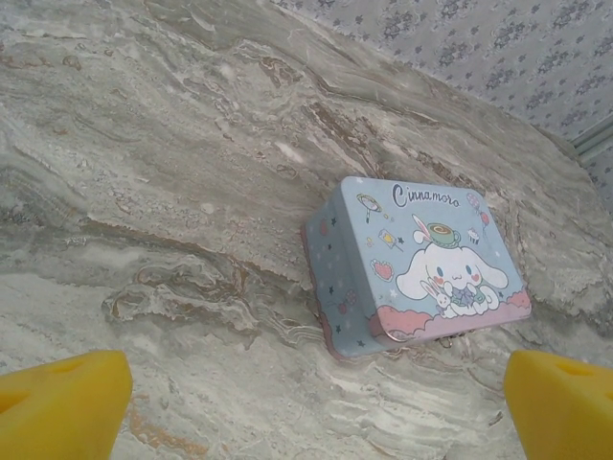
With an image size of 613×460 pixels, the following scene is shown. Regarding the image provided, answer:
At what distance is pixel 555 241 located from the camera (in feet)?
1.83

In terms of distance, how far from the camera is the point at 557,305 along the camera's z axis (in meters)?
0.48

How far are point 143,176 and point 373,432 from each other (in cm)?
26.5

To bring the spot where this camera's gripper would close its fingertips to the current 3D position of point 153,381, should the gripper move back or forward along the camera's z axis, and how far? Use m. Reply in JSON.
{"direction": "forward", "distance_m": 0.139}

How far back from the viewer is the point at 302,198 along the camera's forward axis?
35.7 centimetres

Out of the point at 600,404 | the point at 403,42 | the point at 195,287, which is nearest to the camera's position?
the point at 600,404

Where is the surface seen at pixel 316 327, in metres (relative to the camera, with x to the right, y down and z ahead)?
(0.010, 0.078, 0.303)

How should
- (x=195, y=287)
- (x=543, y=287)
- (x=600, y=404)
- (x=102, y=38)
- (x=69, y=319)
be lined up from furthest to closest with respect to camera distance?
(x=543, y=287), (x=102, y=38), (x=195, y=287), (x=69, y=319), (x=600, y=404)

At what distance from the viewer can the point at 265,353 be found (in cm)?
27.4

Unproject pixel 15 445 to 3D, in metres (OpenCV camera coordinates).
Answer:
(-0.047, 0.035, 0.061)

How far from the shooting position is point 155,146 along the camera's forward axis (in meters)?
0.31

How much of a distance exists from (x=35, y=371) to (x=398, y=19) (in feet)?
1.99

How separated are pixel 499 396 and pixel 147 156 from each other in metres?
0.39

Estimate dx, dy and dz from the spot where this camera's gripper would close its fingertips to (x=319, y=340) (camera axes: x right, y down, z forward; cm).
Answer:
(1.0, 5.4, 20.6)

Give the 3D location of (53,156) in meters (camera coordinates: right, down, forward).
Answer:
(-0.178, -0.052, 0.264)

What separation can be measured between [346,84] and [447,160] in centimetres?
17.3

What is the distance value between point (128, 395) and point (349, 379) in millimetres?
229

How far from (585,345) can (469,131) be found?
1.099 ft

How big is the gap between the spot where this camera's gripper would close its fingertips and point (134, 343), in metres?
0.18

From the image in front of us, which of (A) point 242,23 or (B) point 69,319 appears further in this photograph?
(A) point 242,23

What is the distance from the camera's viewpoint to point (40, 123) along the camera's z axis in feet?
0.89

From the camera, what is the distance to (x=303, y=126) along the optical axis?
0.41m

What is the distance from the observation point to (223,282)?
283 millimetres

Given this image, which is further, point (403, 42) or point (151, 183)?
point (403, 42)

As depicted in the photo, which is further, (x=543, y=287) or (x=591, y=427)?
(x=543, y=287)

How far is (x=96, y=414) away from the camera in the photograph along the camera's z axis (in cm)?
8.1

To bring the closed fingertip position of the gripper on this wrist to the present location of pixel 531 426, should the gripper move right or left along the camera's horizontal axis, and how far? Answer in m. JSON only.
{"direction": "right", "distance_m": 0.049}
